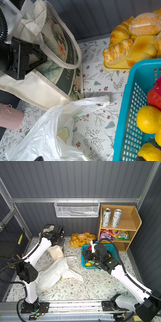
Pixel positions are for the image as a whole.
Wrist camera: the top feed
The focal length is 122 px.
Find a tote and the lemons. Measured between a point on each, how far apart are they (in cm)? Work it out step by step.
Tote: pixel (35, 89), depth ≈ 32.5 cm
Lemons: pixel (151, 119), depth ≈ 25.0 cm
Gap across the image ≈ 27.8 cm
Depth gap = 32.5 - 25.0 = 7.5 cm
Total distance = √(gap across the image² + depth gap²) = √(27.8² + 7.5²) = 28.8 cm
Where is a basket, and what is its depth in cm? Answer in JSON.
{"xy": [120, 135], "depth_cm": 24.6}
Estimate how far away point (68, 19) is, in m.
0.582
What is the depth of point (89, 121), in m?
0.413
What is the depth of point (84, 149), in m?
0.381
